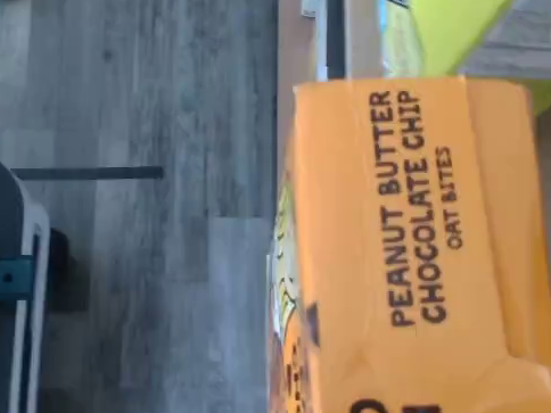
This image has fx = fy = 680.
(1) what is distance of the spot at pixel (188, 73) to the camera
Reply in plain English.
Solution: Around 1.120 meters.
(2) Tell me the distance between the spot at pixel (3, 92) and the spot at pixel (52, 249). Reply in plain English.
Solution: The distance is about 0.361 meters.
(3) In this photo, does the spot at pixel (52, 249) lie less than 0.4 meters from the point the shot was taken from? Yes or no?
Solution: No
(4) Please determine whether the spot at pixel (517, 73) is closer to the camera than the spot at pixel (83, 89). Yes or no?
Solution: Yes
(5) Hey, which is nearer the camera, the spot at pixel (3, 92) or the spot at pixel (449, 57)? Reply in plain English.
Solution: The spot at pixel (449, 57), by the look of it.
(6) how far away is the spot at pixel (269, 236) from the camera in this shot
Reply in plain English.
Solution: 1.053 meters or so.
